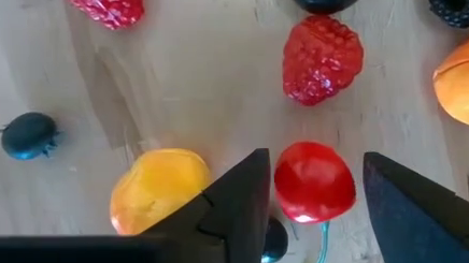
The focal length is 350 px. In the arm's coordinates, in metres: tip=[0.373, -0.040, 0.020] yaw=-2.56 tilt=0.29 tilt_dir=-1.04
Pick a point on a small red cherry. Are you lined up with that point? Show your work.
Small red cherry: at (314, 180)
Going straight down, the gripper lands at: (318, 164)
Offset right in the picture ≈ -0.002 m
Offset up in the picture ≈ -0.002 m
Picture right, in the arm's axes = (cos(yaw), sin(yaw)) = (cos(-2.56), sin(-2.56)) = (-0.836, -0.549)
Picture up, in the arm's axes = (-sin(yaw), cos(yaw)) = (0.549, -0.836)
Move = offset right · picture right + offset up · picture up = -0.002 · (-0.836, -0.549) + (-0.002) · (0.549, -0.836) = (0.001, 0.003) m
Goal = tip + move = (0.373, -0.040) + (0.001, 0.003) = (0.374, -0.037) m
Distance to move = √(0.001² + 0.003²) = 0.003 m
Lined up (within 0.02 m)? 0.003 < 0.02, so yes
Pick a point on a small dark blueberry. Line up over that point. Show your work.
Small dark blueberry: at (29, 134)
Going straight down, the gripper lands at: (318, 164)
Offset right in the picture ≈ -0.087 m
Offset up in the picture ≈ 0.011 m
Picture right, in the arm's axes = (cos(yaw), sin(yaw)) = (cos(-2.56), sin(-2.56)) = (-0.836, -0.549)
Picture up, in the arm's axes = (-sin(yaw), cos(yaw)) = (0.549, -0.836)
Move = offset right · picture right + offset up · picture up = -0.087 · (-0.836, -0.549) + 0.011 · (0.549, -0.836) = (0.079, 0.039) m
Goal = tip + move = (0.373, -0.040) + (0.079, 0.039) = (0.452, -0.001) m
Distance to move = √(0.079² + 0.039²) = 0.088 m
Lined up already (within 0.02 m)? 0.088 ≥ 0.02, so no
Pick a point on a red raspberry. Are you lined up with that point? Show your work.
Red raspberry: at (322, 60)
Going straight down, the gripper lands at: (318, 164)
Offset right in the picture ≈ 0.000 m
Offset up in the picture ≈ 0.032 m
Picture right, in the arm's axes = (cos(yaw), sin(yaw)) = (cos(-2.56), sin(-2.56)) = (-0.836, -0.549)
Picture up, in the arm's axes = (-sin(yaw), cos(yaw)) = (0.549, -0.836)
Move = offset right · picture right + offset up · picture up = 0.000 · (-0.836, -0.549) + 0.032 · (0.549, -0.836) = (0.018, -0.027) m
Goal = tip + move = (0.373, -0.040) + (0.018, -0.027) = (0.391, -0.067) m
Distance to move = √(0.018² + (-0.027)²) = 0.032 m
Lined up (within 0.02 m)? 0.032 ≥ 0.02, so no
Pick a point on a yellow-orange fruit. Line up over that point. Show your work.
Yellow-orange fruit: at (159, 189)
Going straight down, the gripper lands at: (318, 164)
Offset right in the picture ≈ -0.045 m
Offset up in the picture ≈ -0.003 m
Picture right, in the arm's axes = (cos(yaw), sin(yaw)) = (cos(-2.56), sin(-2.56)) = (-0.836, -0.549)
Picture up, in the arm's axes = (-sin(yaw), cos(yaw)) = (0.549, -0.836)
Move = offset right · picture right + offset up · picture up = -0.045 · (-0.836, -0.549) + (-0.003) · (0.549, -0.836) = (0.036, 0.027) m
Goal = tip + move = (0.373, -0.040) + (0.036, 0.027) = (0.409, -0.013) m
Distance to move = √(0.036² + 0.027²) = 0.045 m
Lined up already (within 0.02 m)? 0.045 ≥ 0.02, so no
